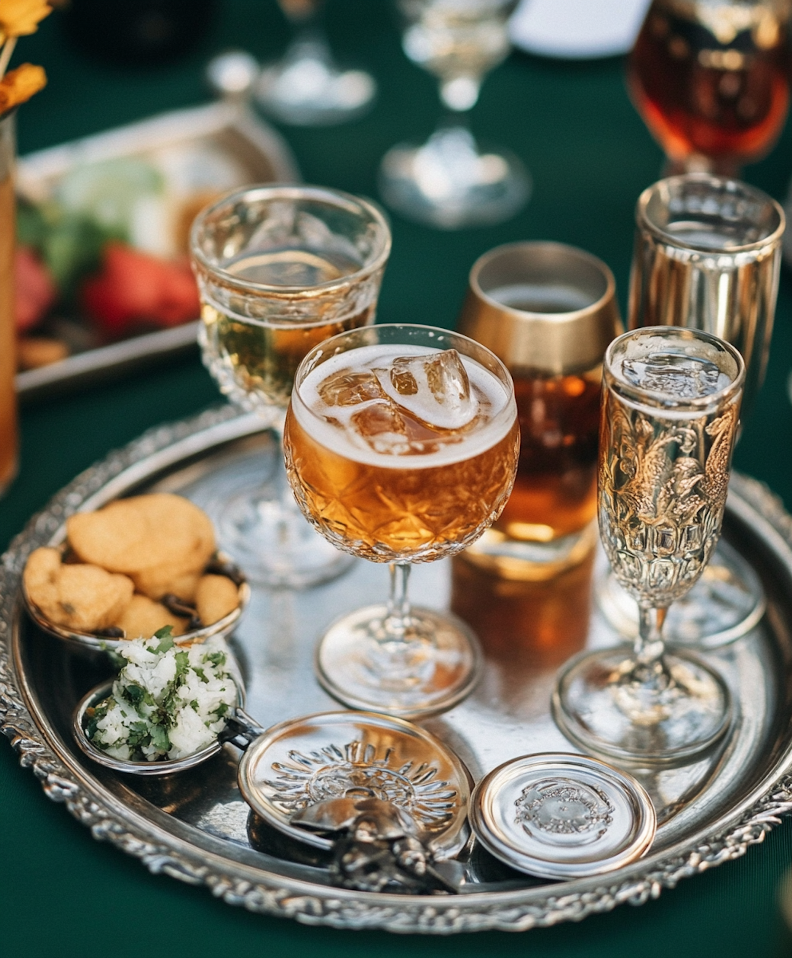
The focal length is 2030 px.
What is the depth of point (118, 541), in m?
0.705
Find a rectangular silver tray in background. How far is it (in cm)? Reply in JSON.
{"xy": [149, 144], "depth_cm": 97.2}
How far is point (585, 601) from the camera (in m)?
0.745
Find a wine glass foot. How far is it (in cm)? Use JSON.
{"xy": [641, 707], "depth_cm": 69.5}
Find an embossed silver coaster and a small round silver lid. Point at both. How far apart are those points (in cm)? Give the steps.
Embossed silver coaster: at (357, 773), depth ≈ 65.2 cm
Small round silver lid: at (562, 815), depth ≈ 63.5 cm
Gap in the image plane ≈ 6.6 cm
Depth gap = 65.2 − 63.5 = 1.7 cm
Straight-line distance = √(gap in the image plane² + depth gap²) = √(6.6² + 1.7²) = 6.8 cm
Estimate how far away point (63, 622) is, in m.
0.691
